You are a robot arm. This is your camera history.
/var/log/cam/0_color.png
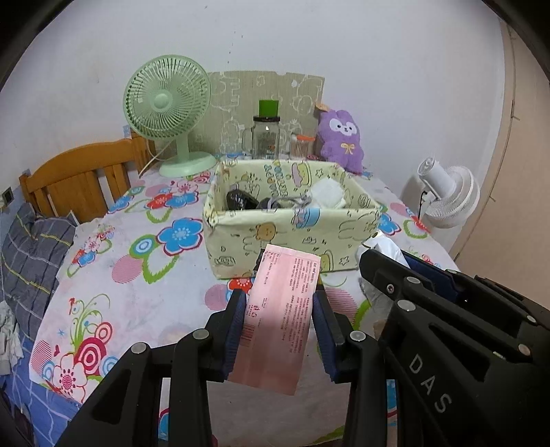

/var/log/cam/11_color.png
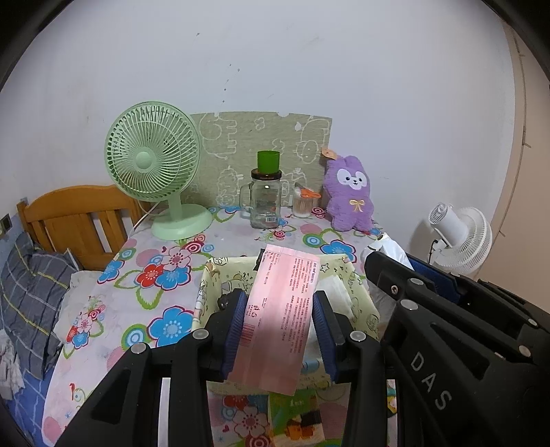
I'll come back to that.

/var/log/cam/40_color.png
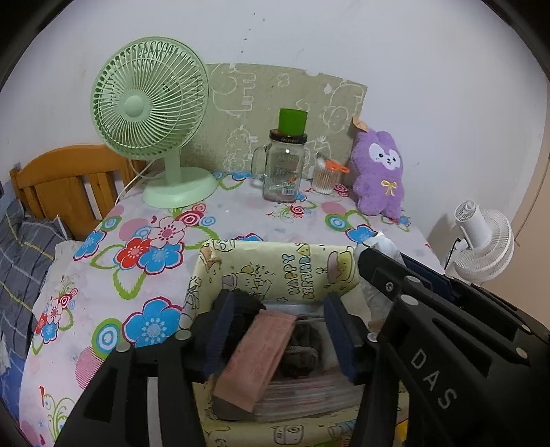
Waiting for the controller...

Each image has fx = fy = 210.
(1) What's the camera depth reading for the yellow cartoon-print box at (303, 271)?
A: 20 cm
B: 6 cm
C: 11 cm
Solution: A
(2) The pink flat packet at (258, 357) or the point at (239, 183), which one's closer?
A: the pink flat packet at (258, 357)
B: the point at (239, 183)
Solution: A
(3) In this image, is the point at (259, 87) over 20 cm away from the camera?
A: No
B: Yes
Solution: B
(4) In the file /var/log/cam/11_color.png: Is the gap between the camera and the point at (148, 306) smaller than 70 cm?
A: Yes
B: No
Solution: A
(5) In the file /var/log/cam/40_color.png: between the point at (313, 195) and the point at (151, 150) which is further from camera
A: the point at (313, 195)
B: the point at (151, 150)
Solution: A
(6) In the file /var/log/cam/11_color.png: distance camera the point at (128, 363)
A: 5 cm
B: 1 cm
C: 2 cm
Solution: A
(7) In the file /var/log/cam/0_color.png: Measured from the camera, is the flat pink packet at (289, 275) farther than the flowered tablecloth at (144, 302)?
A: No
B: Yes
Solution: A
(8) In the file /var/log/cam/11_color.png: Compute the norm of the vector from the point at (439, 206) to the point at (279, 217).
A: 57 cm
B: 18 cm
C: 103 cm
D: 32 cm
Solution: A
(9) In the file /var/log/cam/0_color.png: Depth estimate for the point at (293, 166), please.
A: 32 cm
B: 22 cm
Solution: A
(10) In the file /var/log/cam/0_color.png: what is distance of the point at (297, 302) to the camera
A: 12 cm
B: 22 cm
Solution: A
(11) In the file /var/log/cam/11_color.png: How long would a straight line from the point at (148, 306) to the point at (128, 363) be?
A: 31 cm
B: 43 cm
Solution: A
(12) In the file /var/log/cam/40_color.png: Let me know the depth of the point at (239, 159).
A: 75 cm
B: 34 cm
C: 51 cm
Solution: C
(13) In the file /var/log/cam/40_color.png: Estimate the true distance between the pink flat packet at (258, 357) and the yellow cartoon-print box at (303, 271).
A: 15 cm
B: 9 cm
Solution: B
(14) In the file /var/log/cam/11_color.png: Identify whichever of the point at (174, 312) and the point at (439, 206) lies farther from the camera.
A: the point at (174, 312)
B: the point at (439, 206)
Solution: B
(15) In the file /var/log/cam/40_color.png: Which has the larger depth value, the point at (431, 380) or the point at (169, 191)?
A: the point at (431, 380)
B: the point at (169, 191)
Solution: B
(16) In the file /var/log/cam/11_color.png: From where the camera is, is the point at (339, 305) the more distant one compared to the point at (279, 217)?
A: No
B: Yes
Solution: A
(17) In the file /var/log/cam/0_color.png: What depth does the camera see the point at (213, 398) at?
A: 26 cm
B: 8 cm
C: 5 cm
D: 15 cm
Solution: D
